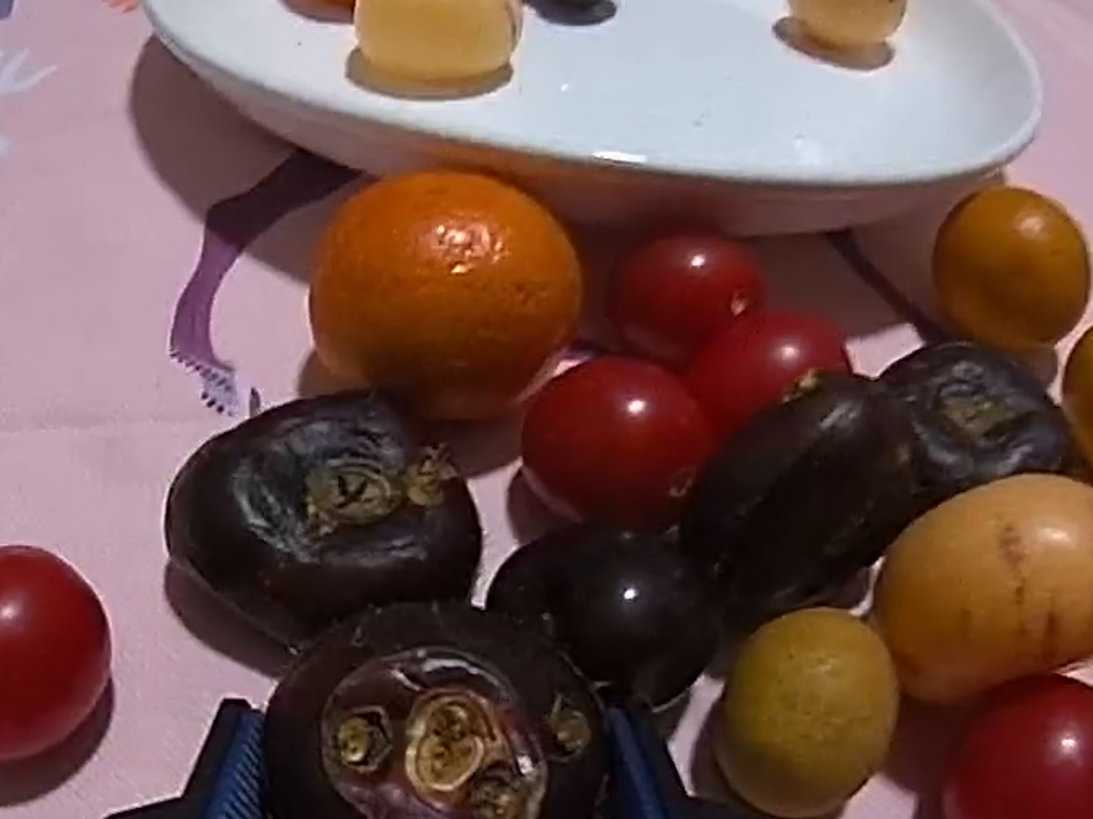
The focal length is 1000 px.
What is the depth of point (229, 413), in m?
0.181
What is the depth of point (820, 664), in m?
0.122
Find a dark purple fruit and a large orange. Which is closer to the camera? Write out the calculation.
Dark purple fruit: at (629, 612), depth ≈ 12.9 cm
Large orange: at (441, 282), depth ≈ 15.5 cm
Compare the depths: 12.9 < 15.5
Closer: dark purple fruit
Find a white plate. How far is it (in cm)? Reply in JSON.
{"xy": [666, 107], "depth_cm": 24.5}
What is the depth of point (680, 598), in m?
0.131
